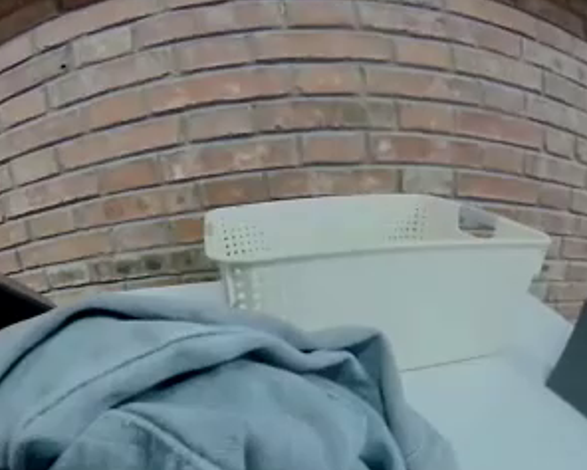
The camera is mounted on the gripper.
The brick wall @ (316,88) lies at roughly 52.0 cm from the camera.
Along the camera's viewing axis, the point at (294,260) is 21.9 cm out.
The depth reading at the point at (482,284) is 28.7 cm.
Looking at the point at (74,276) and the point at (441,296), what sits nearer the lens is the point at (441,296).
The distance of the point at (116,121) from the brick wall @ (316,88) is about 33.5 cm.
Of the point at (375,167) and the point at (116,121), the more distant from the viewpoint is the point at (375,167).
